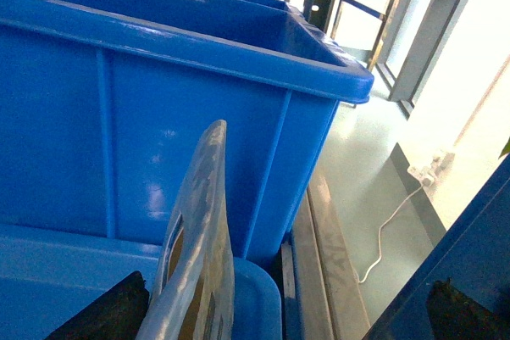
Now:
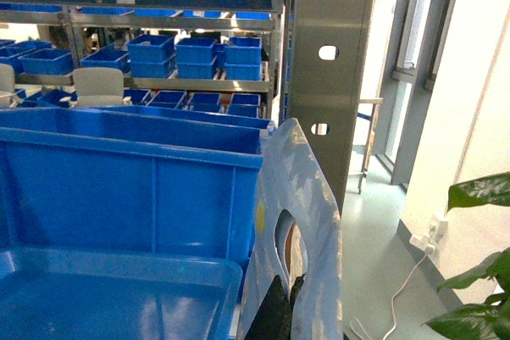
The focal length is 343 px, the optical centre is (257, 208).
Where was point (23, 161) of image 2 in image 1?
out of view
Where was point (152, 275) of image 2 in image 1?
[109, 277]
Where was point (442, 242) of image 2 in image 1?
[443, 175]
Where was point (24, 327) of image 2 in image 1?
out of view
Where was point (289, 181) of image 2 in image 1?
moved
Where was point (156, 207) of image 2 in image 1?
[111, 155]
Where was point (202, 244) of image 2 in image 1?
hidden
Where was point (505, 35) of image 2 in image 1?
out of view
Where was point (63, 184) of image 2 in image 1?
out of view
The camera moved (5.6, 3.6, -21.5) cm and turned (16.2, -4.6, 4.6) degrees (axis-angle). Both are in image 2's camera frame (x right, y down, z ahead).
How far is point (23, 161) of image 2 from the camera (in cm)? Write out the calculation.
Match in image 1: out of view, so can't triangulate
Depth by eye ≈ 41.5 cm
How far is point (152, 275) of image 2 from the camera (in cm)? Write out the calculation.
Match in image 1: (109, 277)
Lens distortion: small
Without the rotation = (109, 277) rotated by (-16.2, 4.6, -4.6) degrees = (137, 395)
Parallax in y = 395 - 275 = 120 px
Pixels from centre = 395 - 208 = 187 px
Depth = (focal length · move down - pixels from centre · move ahead) / parallax = (343 · 3.6 - 187 · (-21.5)) / 120 = (1234.8 - (-4020.5)) / 120 = 5255.3 / 120 = 43.8 cm
